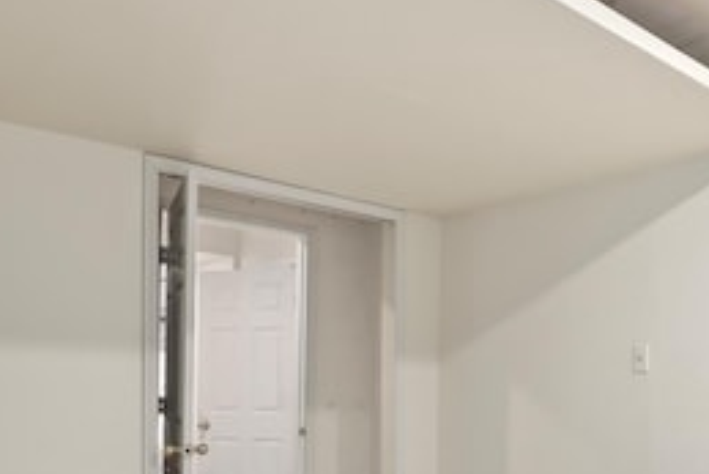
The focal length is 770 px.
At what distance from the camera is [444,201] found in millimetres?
3952

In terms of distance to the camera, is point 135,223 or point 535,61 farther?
point 135,223

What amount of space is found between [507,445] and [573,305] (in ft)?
2.61

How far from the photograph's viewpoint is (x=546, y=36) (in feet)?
6.97

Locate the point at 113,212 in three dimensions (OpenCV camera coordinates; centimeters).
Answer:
(-95, -8, 331)

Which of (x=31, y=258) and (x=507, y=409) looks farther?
(x=507, y=409)

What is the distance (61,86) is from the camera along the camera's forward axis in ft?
8.82

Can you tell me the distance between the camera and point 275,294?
17.5 feet

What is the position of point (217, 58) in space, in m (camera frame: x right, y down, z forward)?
(-0.38, -0.50, 2.40)

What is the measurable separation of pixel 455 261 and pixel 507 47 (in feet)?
6.83

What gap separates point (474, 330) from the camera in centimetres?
398

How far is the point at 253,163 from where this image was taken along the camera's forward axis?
3.48m

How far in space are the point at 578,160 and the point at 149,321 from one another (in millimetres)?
1908

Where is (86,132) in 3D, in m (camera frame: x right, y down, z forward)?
(-1.00, -0.38, 3.19)

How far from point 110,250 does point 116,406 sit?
2.07 ft

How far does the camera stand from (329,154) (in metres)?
3.30

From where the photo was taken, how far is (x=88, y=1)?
208 cm

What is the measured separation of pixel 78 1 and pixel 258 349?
349cm

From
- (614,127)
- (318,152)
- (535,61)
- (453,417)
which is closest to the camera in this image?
(535,61)

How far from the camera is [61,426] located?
307 centimetres

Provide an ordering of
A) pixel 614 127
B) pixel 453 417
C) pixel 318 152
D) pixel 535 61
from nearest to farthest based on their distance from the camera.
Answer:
pixel 535 61 → pixel 614 127 → pixel 318 152 → pixel 453 417

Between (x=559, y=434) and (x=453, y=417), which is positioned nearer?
(x=559, y=434)

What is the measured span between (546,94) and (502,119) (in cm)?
27
